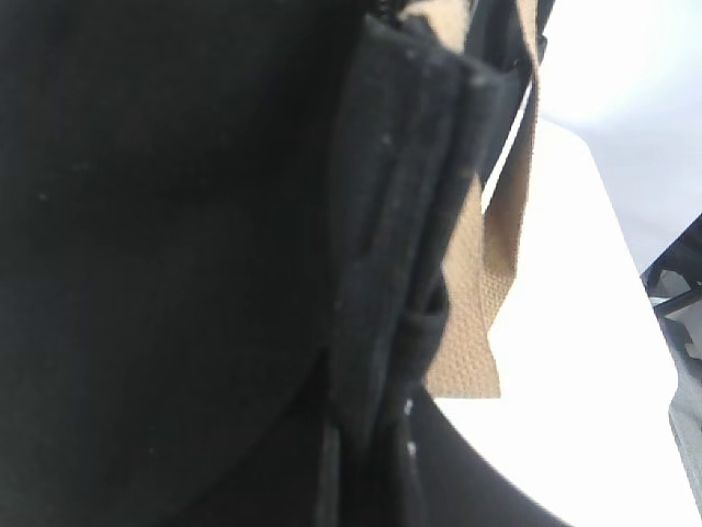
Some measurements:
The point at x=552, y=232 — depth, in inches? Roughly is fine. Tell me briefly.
The camera is separated from the point at x=552, y=232 by 12 in.
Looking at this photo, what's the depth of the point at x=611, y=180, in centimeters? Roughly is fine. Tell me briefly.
The range from the camera to the point at x=611, y=180 is 48 cm.
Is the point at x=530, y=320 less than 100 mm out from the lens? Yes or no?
No.
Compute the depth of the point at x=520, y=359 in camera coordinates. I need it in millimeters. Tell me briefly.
The camera is separated from the point at x=520, y=359 by 228 mm.
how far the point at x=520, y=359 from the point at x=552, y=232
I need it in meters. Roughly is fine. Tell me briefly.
Taking depth into account, the point at x=520, y=359 and the point at x=552, y=232 are 0.11 m apart.
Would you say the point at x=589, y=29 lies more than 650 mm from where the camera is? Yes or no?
No.
